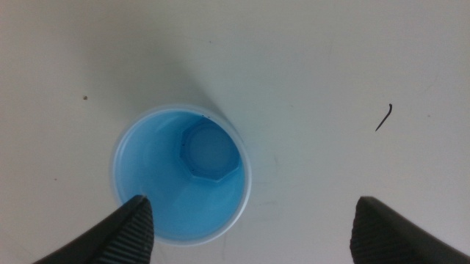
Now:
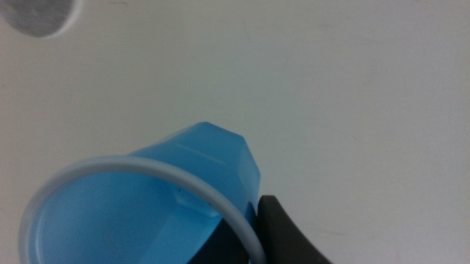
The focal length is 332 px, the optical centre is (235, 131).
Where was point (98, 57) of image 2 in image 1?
out of view
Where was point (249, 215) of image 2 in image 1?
on the gripper
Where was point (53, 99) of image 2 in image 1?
out of view
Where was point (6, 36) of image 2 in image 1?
out of view
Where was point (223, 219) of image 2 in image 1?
on the gripper
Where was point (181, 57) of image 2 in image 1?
out of view
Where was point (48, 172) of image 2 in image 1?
out of view
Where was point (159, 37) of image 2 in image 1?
out of view
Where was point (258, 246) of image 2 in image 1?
on the gripper
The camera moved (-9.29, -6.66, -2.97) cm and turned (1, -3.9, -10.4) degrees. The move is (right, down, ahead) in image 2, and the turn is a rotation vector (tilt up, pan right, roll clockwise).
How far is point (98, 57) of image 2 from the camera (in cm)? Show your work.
In image 1: out of view, so can't triangulate
Depth by eye ≈ 29.4 cm
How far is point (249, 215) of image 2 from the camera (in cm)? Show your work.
In image 1: it moves with the camera, so can't triangulate
Depth by eye ≈ 11.1 cm
